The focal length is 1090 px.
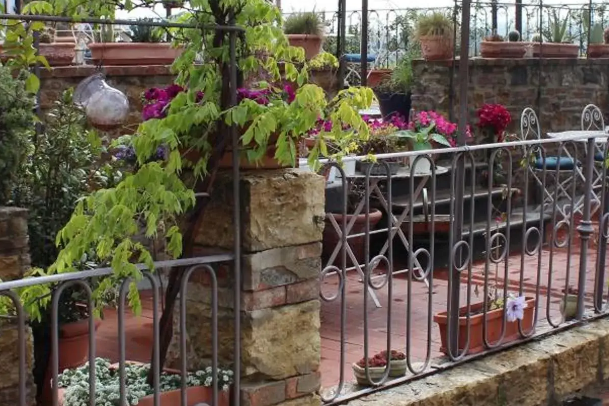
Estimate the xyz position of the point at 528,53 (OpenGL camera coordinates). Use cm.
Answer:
(209, 139, -1006)

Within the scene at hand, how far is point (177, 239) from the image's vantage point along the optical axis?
3.39 m

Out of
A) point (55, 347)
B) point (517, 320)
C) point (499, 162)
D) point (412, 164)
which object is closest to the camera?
point (55, 347)

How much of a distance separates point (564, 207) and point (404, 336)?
105 cm

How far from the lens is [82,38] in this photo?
9.10 meters

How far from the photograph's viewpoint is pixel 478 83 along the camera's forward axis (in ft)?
31.7

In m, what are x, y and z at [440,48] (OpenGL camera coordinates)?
(1.26, 1.43, -9.99)

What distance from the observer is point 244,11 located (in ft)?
11.0

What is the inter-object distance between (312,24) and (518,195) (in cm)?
322

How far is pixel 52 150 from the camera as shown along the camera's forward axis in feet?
17.9

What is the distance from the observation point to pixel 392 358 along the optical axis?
445cm

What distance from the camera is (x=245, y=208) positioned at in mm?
3495

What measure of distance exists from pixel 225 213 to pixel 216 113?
36 cm

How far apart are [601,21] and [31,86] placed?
1039 cm

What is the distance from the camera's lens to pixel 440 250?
7290 millimetres

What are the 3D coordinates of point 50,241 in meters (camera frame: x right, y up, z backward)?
(-1.23, -0.18, -5.38)

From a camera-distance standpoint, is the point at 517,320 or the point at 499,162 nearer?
the point at 517,320

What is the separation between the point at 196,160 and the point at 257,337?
0.60 m

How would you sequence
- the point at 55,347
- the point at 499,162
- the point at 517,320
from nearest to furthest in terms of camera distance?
the point at 55,347
the point at 517,320
the point at 499,162

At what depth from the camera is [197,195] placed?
353 centimetres

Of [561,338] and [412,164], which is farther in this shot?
[561,338]

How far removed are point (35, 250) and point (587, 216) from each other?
105 inches
